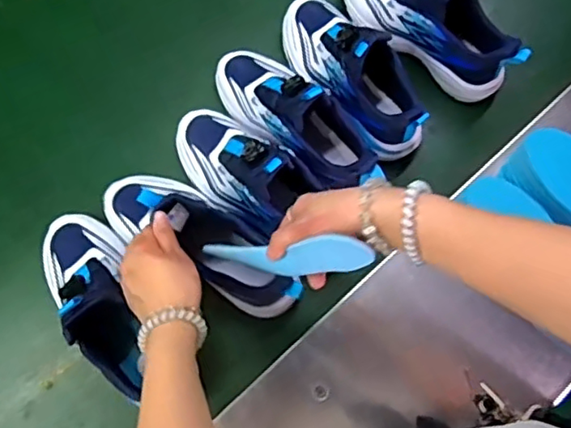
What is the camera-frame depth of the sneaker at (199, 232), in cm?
63.8
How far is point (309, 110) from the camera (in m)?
0.669
